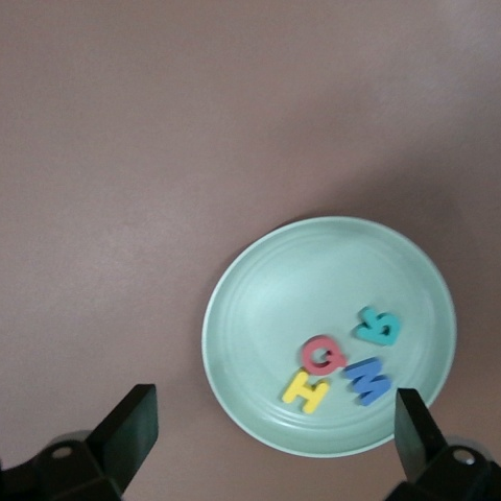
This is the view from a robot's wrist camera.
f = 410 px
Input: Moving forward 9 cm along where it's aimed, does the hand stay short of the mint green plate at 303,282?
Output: yep
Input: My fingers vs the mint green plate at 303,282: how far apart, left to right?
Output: right by 1.0 cm
